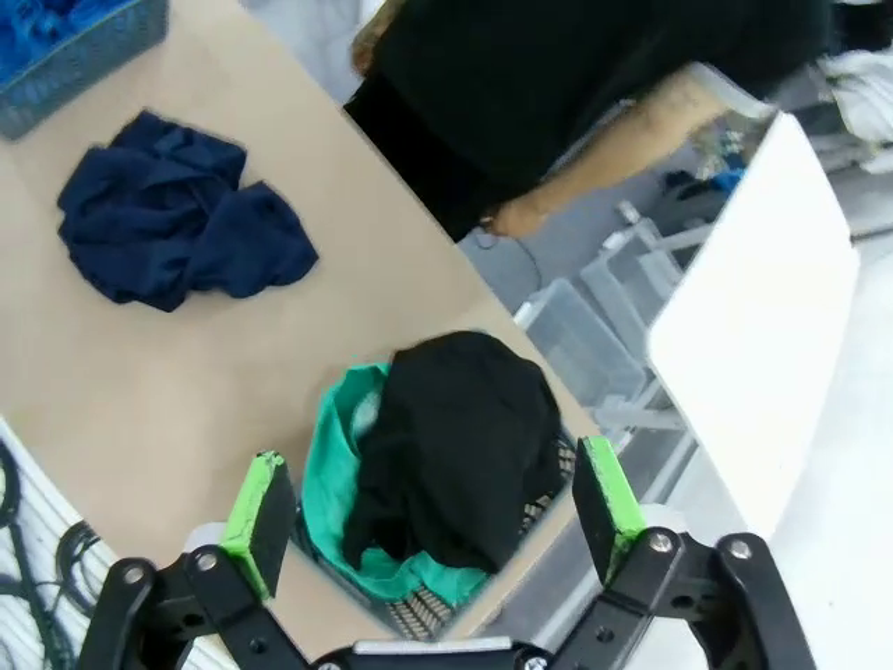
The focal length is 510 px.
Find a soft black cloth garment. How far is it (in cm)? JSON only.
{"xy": [456, 450], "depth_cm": 40.5}
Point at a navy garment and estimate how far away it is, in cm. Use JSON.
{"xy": [159, 226], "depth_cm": 46.6}
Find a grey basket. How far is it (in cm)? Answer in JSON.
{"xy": [134, 27], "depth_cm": 46.6}
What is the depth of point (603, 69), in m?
0.527
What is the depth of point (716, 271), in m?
0.933
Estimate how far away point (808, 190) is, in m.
1.199
